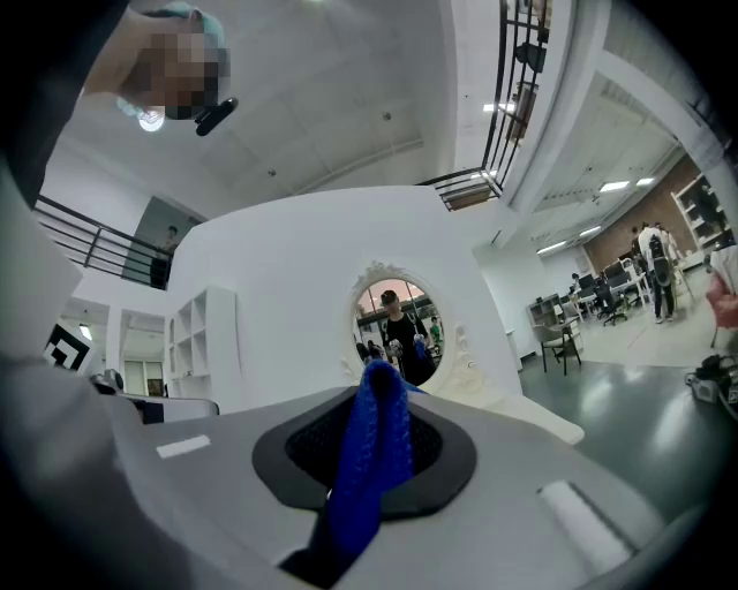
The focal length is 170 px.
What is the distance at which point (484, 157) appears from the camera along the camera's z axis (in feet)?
7.678

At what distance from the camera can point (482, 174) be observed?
254.2 centimetres

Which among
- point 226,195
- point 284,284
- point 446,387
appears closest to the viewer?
point 446,387

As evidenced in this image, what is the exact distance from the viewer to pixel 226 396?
935 millimetres

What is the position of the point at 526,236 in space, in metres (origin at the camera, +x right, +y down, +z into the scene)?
(3.459, -1.372, 2.923)

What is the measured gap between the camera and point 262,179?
3564 mm

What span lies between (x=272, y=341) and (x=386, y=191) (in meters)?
1.268

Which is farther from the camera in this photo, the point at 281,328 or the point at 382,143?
the point at 382,143

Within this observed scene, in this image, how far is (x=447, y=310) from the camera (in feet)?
2.514

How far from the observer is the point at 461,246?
855 mm

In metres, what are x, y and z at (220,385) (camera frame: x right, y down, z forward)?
(-1.029, 0.603, 0.933)

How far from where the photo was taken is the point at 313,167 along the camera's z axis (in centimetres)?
380.2

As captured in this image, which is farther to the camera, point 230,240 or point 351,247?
point 230,240

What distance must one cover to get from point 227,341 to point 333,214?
123.1 centimetres

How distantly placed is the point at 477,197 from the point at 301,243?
3170 mm

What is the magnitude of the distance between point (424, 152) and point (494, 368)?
5.566 m

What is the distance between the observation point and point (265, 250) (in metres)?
1.283

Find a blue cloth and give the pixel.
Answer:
(369, 460)

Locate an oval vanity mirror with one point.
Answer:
[394, 327]
